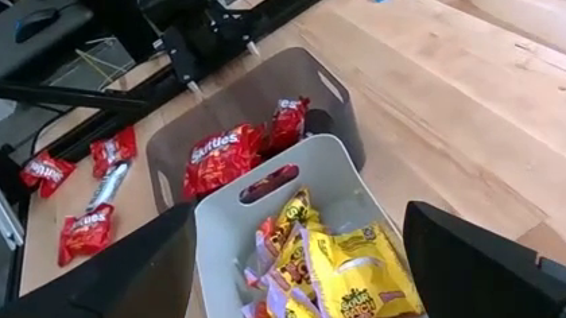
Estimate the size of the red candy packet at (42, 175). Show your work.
Real size ≈ 5.8 cm
Edge pixels: (31, 187), (58, 159)
Size in pixels = √((58 − 31)² + (187 − 159)²) = 39 px
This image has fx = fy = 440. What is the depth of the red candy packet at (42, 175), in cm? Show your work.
Depth = focal length × real size ÷ size in pixels = 440 × 5.8 ÷ 39 = 65.4 cm
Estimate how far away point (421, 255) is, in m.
0.10
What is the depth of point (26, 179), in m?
0.65
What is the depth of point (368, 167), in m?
0.42
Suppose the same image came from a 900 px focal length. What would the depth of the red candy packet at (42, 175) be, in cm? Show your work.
Depth = focal length × real size ÷ size in pixels = 900 × 5.8 ÷ 39 = 133.8 cm
